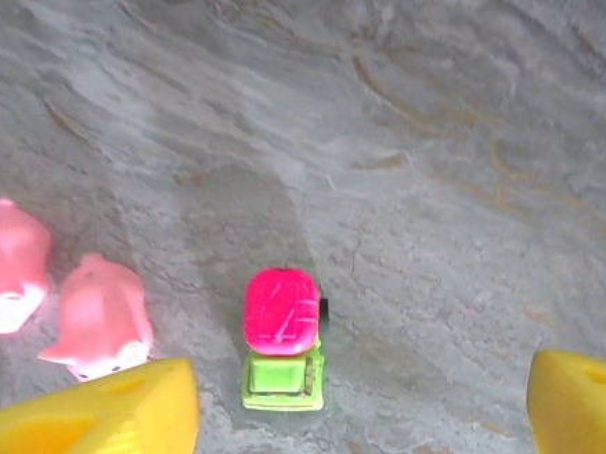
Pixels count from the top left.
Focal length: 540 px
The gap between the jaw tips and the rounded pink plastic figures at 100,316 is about 13.2 cm.
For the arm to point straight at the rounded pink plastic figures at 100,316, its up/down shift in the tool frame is 5.2 cm down.
